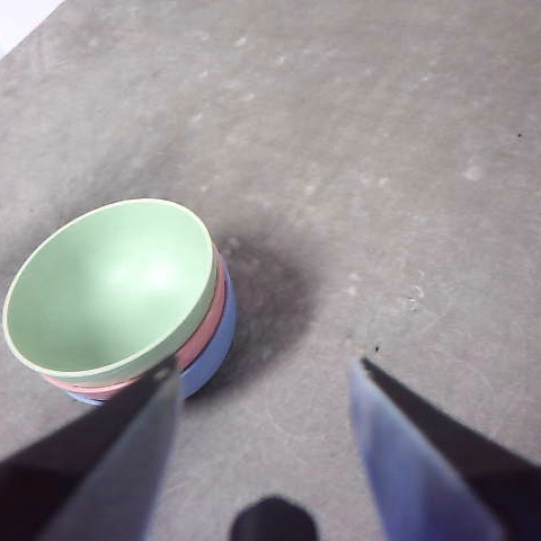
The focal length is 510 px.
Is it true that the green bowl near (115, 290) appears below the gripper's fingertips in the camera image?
No.
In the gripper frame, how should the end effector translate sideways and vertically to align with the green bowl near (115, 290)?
The sideways and vertical offset from the gripper's axis to the green bowl near (115, 290) is 0.120 metres left and 0.090 metres down.
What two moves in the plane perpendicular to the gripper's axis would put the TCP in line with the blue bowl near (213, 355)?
The in-plane displacement from the gripper axis to the blue bowl near (213, 355) amounts to 0.035 metres left and 0.109 metres down.
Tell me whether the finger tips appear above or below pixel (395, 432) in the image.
The finger tips appear above pixel (395, 432) in the image.
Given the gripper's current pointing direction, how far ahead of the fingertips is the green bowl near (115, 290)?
The along-axis distance from the fingertips to the green bowl near (115, 290) works out to 0.258 metres.
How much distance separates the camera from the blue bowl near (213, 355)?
In camera coordinates, the blue bowl near (213, 355) has a depth of 0.348 metres.
